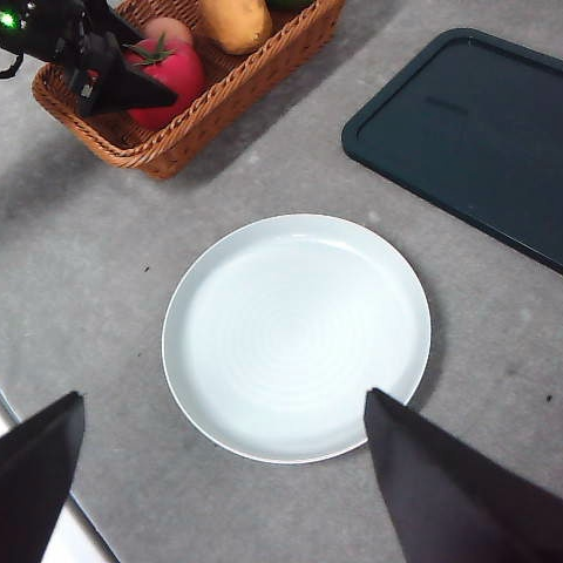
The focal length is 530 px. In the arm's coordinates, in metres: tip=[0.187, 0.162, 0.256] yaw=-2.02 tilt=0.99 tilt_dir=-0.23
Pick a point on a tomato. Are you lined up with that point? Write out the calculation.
Tomato: at (174, 70)
Spot straight below the gripper: (343, 544)
Offset right in the picture: about -0.095 m
Offset up in the picture: about 0.366 m
Picture right, in the arm's axes = (cos(yaw), sin(yaw)) = (cos(-2.02), sin(-2.02)) = (-0.434, -0.901)
Picture up, in the arm's axes = (-sin(yaw), cos(yaw)) = (0.901, -0.434)
Move = offset right * picture right + offset up * picture up = -0.095 * (-0.434, -0.901) + 0.366 * (0.901, -0.434) = (0.371, -0.073) m
Goal = tip + move = (0.187, 0.162) + (0.371, -0.073) = (0.558, 0.089) m
Distance to move = sqrt(0.371^2 + (-0.073)^2) = 0.378 m
Lined up (within 0.02 m)? 0.378 >= 0.02, so no
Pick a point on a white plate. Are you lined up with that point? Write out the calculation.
White plate: at (181, 353)
Spot straight below the gripper: (343, 544)
Offset right in the picture: about -0.101 m
Offset up in the picture: about 0.126 m
Picture right, in the arm's axes = (cos(yaw), sin(yaw)) = (cos(-2.02), sin(-2.02)) = (-0.434, -0.901)
Picture up, in the arm's axes = (-sin(yaw), cos(yaw)) = (0.901, -0.434)
Move = offset right * picture right + offset up * picture up = -0.101 * (-0.434, -0.901) + 0.126 * (0.901, -0.434) = (0.157, 0.036) m
Goal = tip + move = (0.187, 0.162) + (0.157, 0.036) = (0.344, 0.198) m
Distance to move = sqrt(0.157^2 + 0.036^2) = 0.161 m
Lined up (within 0.02 m)? 0.161 >= 0.02, so no
